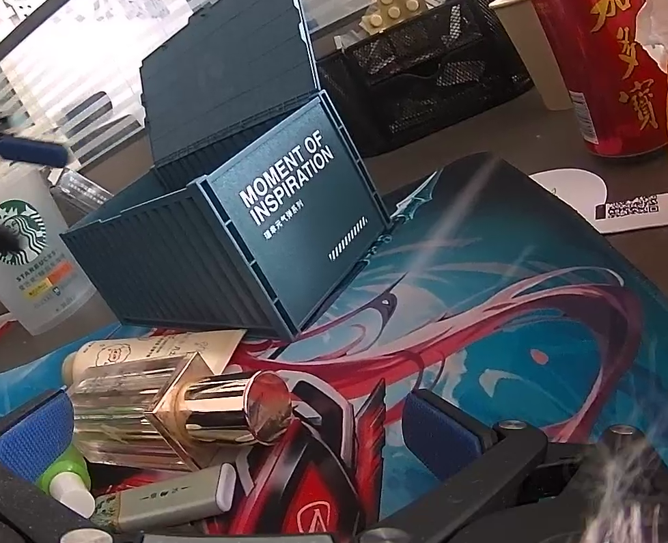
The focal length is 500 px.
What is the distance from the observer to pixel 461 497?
6.9 centimetres

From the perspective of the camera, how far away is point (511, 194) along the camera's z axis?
283 mm

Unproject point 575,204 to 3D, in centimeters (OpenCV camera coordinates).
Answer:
(12.6, -3.4, 24.2)

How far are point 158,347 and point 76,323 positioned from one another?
0.275 meters

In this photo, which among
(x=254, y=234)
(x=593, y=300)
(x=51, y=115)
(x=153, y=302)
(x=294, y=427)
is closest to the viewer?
(x=593, y=300)

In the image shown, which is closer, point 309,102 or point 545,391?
point 545,391

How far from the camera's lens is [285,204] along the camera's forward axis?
26.1cm

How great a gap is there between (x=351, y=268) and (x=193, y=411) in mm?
138

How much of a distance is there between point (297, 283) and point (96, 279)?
0.205 metres

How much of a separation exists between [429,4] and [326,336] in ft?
1.296

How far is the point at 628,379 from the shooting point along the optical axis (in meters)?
0.142

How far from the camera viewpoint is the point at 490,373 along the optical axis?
17.7 centimetres

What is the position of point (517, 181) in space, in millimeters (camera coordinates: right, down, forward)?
(113, -53, 294)

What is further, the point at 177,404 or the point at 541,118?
the point at 541,118

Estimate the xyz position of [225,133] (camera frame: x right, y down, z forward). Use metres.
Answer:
(-0.076, -0.099, 0.352)

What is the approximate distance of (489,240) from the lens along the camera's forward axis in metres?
0.255

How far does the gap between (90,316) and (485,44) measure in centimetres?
47.6

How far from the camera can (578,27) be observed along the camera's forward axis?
218 millimetres

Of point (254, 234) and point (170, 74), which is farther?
point (170, 74)

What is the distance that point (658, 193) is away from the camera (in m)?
0.211

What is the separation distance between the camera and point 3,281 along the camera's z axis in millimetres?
481

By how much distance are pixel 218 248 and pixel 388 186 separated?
0.618ft

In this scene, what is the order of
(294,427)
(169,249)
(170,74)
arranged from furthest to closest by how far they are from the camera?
(170,74) > (169,249) > (294,427)
